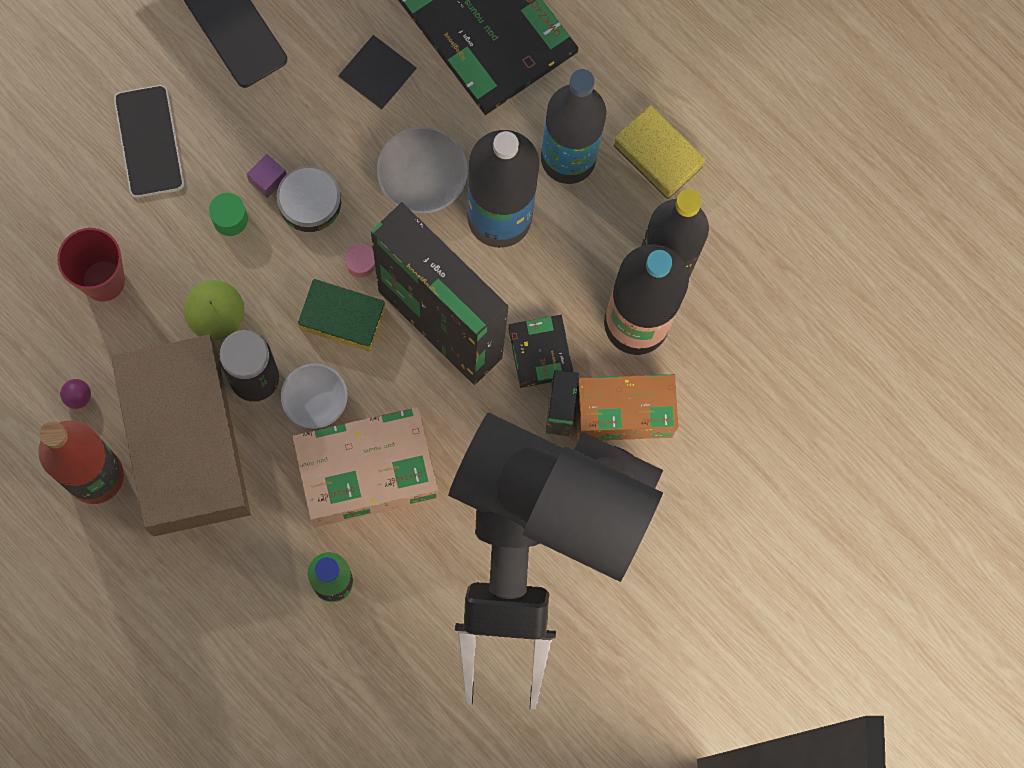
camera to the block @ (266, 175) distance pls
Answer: 2.79 m
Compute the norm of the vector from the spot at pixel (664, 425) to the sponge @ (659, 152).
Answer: 0.39 m
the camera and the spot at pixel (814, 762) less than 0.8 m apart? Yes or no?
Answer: no
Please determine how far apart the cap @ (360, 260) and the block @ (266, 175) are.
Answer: 0.17 m
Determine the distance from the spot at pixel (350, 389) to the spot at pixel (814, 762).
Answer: 1.11 m
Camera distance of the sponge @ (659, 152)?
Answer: 2.82 m
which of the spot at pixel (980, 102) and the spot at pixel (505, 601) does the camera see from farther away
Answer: the spot at pixel (980, 102)
